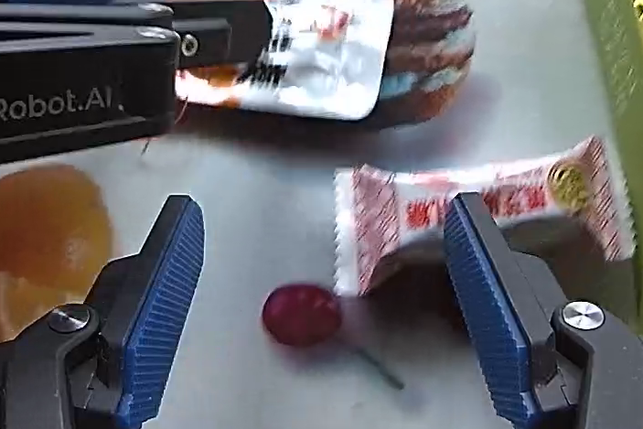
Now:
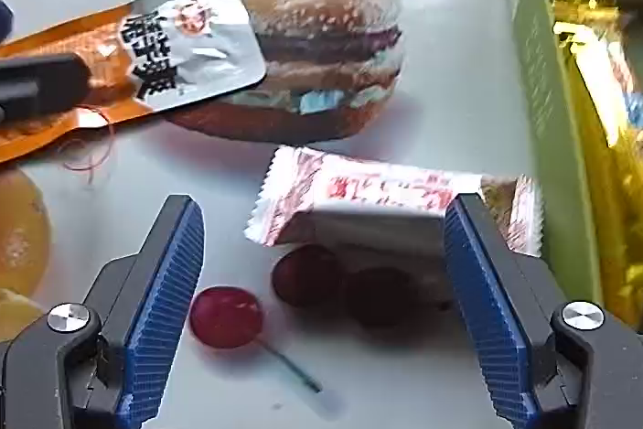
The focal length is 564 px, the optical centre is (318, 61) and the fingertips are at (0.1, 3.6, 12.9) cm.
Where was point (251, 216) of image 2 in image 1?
[332, 208]
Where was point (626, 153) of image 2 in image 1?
out of view
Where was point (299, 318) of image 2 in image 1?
[379, 314]
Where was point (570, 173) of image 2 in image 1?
out of view
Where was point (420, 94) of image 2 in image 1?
[493, 75]
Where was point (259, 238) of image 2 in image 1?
[340, 231]
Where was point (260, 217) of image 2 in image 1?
[341, 209]
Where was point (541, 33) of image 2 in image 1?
[619, 7]
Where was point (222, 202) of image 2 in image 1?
[301, 194]
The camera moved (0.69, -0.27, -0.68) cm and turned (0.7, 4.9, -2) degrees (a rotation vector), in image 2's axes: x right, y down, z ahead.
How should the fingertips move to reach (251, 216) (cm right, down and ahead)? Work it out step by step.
In image 1: (332, 208)
Lens distortion: too large to triangulate
Depth ≈ 14.2 cm
Right of the camera = (x - centre x) · depth / focal length = (251 - 318) · 14.2 / 564 = -1.7 cm
Down from the camera = (y - centre y) · depth / focal length = (216 - 61) · 14.2 / 564 = 3.9 cm
Offset = (right, down, depth) - fingertips = (-1.7, 3.9, 14.2) - (0.1, 3.6, 12.9) = (-1.8, 0.3, 1.3) cm
If I closed now, would that point be between the fingertips? maybe
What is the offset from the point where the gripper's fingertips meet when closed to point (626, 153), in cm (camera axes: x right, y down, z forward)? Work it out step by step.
In image 1: out of view, so can't triangulate
Depth ≈ 12.6 cm
Right of the camera ≈ 7.8 cm
Down from the camera ≈ 2.3 cm
Offset = (right, down, depth) - fingertips = (7.8, 2.3, 12.6) - (0.1, 3.6, 12.9) = (7.7, -1.3, -0.3) cm
If I closed now, would that point be between the fingertips? no
